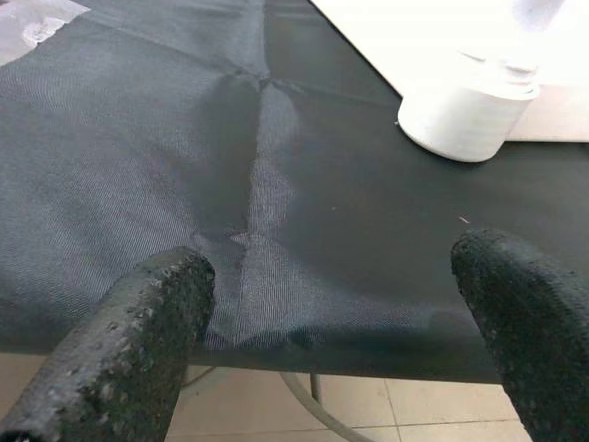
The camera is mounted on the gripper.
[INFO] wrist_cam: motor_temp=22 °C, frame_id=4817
Tell me: the point at (x=296, y=352) or the point located at (x=465, y=122), which is nearer the camera?
Answer:
The point at (x=296, y=352) is closer.
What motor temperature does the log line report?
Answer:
22 °C
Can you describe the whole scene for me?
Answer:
Two rough, dark gripper fingers reach in from the lower corners over a surface covered with creased black material. A white rounded object stands at the upper right beside a flat white panel, and a whitish piece of something lies at the upper left. Below the edge of the surface there is a light tiled floor and a grey cable or tube.
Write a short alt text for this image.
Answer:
Two dark gripper fingers over a black-covered table
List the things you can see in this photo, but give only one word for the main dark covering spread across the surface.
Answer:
Cloth
